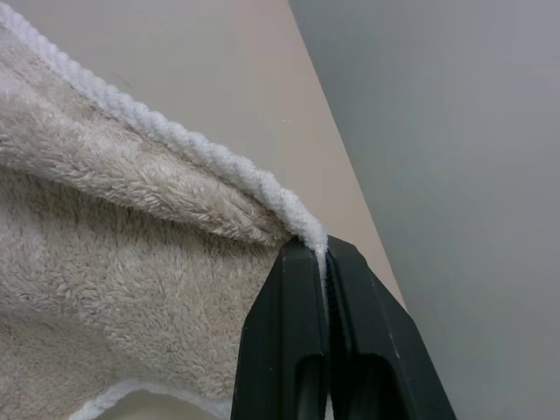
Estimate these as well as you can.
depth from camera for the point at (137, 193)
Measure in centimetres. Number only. 8.5
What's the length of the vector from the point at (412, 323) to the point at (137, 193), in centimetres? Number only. 6.8
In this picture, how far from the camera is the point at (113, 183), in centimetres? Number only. 8.4
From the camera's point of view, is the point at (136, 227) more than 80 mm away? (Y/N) Y
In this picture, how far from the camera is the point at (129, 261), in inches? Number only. 3.9
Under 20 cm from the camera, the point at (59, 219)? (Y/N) Y
